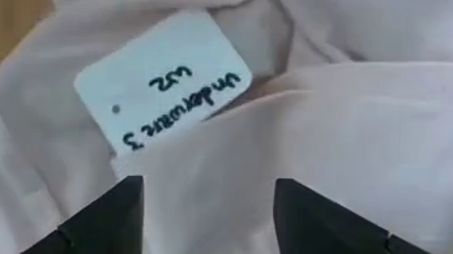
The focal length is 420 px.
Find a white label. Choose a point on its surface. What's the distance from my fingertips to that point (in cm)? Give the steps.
Where the fingertips would meet: pixel (210, 204), depth ≈ 11.0 cm
White label: pixel (175, 74), depth ≈ 13.6 cm
Forward = object depth - fingertip depth = 13.6 - 11.0 = 2.6 cm
Right of the fingertips ≈ -0.9 cm
Down from the fingertips ≈ -3.7 cm
Straight-line distance = √(forward² + right² + down²) = √(2.6² + (-0.9)² + (-3.7)²) = 4.6 cm
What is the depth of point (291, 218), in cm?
9.1
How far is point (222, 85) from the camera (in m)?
0.135
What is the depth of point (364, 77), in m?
0.132
